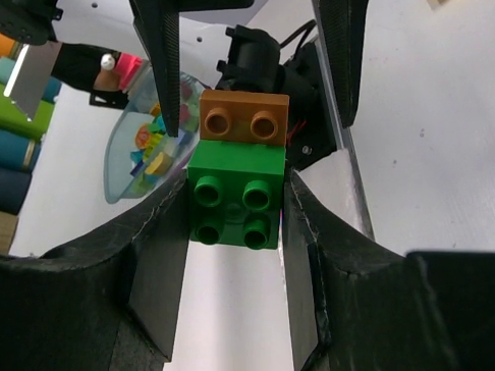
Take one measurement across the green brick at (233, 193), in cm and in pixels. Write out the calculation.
Physical size ≈ 3.6 cm
Edge pixels: (229, 243), (238, 143)
Apparent size = √((238 - 229)² + (243 - 143)²) = 100 px
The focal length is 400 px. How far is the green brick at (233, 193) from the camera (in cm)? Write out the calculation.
Depth = focal length × physical size / apparent size = 400 × 3.6 / 100 = 14.4 cm
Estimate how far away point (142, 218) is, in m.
0.094
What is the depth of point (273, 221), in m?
0.137
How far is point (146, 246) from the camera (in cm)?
8.2
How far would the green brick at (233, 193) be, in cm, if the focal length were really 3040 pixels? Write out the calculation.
Depth = focal length × physical size / apparent size = 3040 × 3.6 / 100 = 109.4 cm
